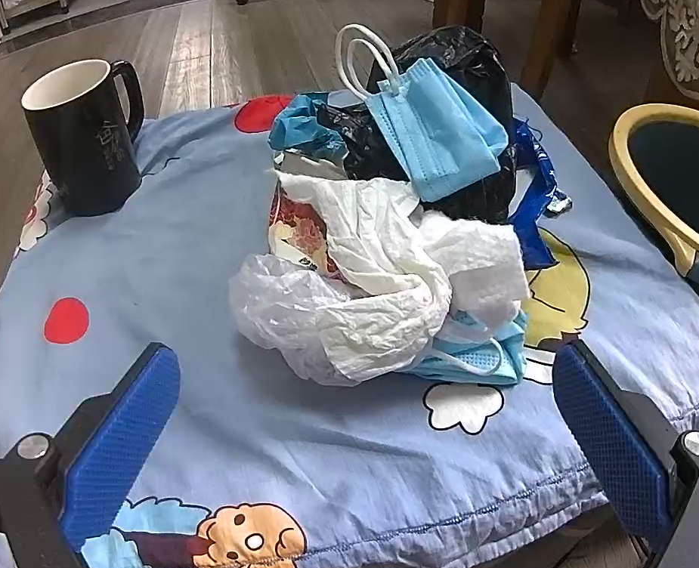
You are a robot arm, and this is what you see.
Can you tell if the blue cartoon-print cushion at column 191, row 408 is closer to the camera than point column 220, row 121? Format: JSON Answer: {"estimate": true}
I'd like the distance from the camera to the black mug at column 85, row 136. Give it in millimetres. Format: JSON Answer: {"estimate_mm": 302}
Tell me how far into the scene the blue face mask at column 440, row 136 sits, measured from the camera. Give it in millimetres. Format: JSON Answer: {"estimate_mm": 222}
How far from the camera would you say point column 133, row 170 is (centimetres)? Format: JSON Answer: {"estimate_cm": 36.6}
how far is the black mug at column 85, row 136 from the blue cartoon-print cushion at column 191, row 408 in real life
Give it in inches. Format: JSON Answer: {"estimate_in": 8.6}
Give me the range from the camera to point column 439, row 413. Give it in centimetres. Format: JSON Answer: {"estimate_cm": 25.2}
